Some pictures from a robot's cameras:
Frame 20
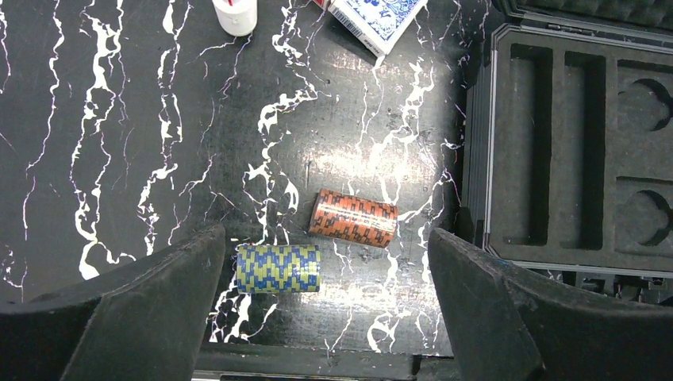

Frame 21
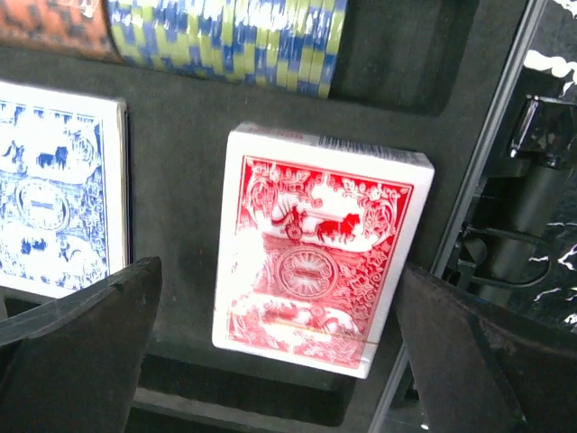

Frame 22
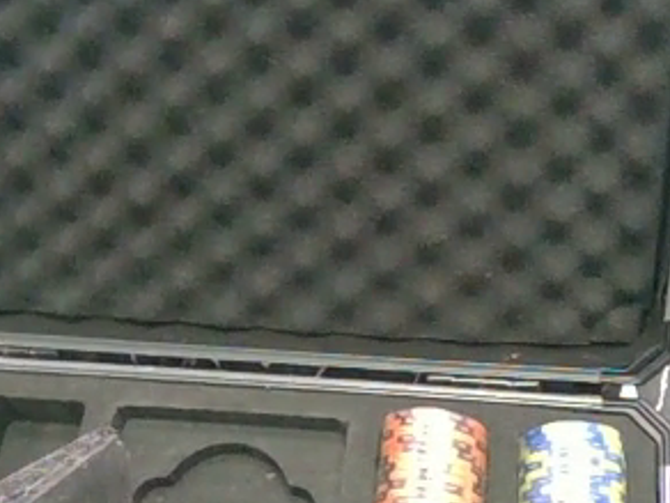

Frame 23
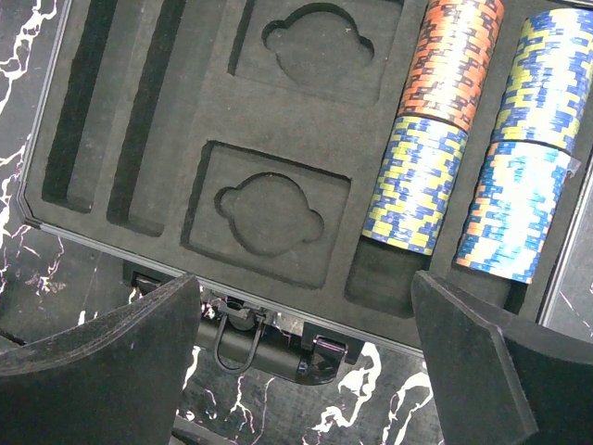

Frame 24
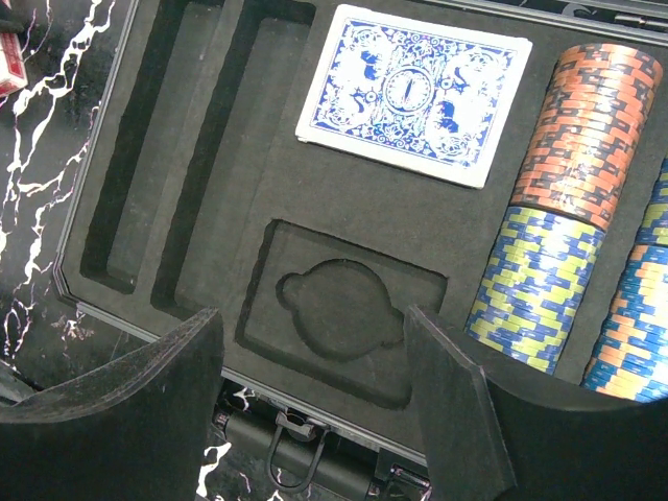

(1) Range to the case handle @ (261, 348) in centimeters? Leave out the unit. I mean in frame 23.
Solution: 26.6
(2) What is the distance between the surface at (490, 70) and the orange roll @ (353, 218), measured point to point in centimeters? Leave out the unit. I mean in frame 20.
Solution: 17.2
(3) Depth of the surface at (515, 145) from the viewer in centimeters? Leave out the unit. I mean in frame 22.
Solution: 37.1
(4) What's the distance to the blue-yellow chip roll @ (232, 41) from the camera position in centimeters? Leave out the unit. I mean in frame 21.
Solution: 11.0
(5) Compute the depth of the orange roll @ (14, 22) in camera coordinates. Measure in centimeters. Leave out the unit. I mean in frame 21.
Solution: 11.7
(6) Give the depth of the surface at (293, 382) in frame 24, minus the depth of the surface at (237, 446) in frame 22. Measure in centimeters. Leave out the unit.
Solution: -16.9
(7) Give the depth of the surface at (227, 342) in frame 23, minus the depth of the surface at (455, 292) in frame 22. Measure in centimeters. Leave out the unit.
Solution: -11.7
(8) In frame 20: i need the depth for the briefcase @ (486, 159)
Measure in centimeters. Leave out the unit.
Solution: 28.5
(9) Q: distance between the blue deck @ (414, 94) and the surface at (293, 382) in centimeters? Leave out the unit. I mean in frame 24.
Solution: 14.6
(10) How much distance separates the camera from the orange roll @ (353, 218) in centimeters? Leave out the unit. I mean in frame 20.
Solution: 28.0
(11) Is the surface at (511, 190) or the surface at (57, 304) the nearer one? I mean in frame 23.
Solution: surface at (511, 190)
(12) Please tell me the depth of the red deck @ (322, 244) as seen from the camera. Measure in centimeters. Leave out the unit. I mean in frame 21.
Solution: 13.6
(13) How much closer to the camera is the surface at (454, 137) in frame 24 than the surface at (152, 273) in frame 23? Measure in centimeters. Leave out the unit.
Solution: 5.2
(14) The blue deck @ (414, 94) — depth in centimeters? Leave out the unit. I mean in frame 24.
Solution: 20.4
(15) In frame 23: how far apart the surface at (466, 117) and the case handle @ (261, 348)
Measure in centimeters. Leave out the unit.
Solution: 18.7
